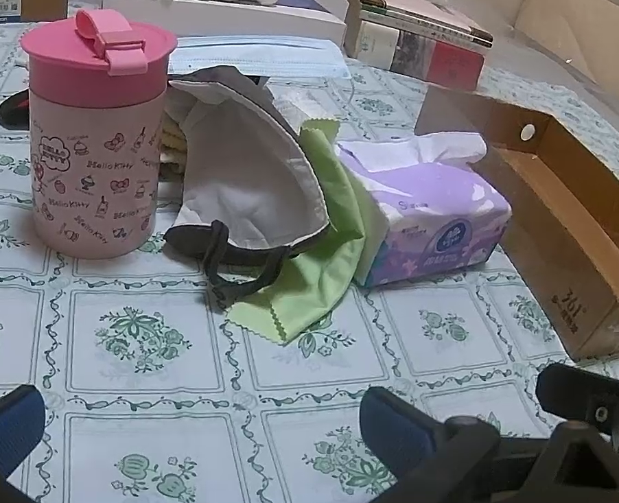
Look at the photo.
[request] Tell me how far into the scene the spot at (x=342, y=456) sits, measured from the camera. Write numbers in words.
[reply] twenty-five centimetres
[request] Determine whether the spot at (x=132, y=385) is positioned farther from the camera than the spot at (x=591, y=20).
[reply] no
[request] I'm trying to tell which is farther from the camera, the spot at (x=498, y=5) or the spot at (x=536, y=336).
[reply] the spot at (x=498, y=5)
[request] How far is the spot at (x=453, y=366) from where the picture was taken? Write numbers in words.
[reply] thirty-two centimetres
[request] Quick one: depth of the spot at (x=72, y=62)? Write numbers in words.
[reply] twenty-three centimetres
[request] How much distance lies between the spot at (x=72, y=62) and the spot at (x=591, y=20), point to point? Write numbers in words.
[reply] one hundred eighty-two centimetres
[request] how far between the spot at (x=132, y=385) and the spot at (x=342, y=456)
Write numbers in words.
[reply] twelve centimetres
